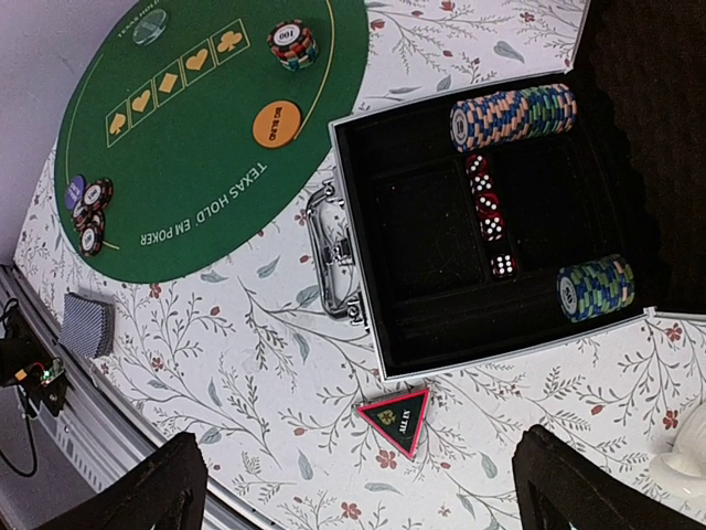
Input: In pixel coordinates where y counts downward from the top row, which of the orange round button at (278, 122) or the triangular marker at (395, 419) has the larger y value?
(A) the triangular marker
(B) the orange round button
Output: A
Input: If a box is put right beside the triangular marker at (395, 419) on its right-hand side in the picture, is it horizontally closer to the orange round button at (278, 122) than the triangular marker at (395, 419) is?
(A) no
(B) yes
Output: A
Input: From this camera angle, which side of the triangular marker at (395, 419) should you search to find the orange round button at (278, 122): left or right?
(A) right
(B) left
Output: B
